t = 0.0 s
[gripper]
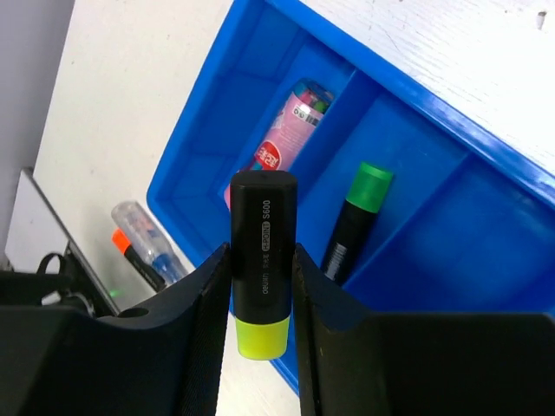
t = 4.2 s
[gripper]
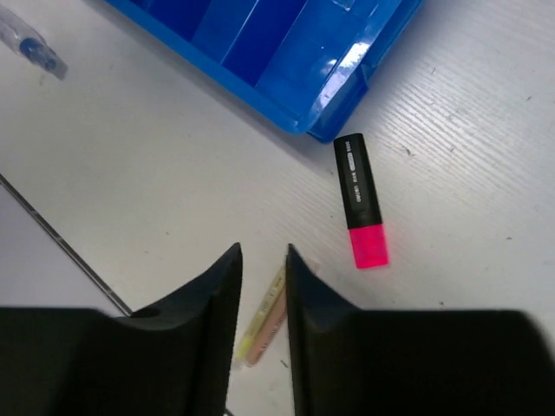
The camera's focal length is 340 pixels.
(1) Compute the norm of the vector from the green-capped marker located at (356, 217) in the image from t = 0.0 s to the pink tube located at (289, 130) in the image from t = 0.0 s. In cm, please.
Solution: 8.2
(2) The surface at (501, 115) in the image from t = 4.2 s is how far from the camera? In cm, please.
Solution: 23.6
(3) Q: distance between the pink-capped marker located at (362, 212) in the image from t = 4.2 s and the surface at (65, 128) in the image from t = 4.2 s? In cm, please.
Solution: 34.9
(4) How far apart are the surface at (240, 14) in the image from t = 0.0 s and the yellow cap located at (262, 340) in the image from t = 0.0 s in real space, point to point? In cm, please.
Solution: 19.9
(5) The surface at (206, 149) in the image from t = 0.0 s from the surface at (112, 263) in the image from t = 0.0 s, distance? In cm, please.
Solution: 30.2
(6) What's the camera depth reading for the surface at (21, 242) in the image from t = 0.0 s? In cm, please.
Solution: 66.7
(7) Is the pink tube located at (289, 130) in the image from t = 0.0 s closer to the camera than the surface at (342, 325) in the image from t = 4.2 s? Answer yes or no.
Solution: No.
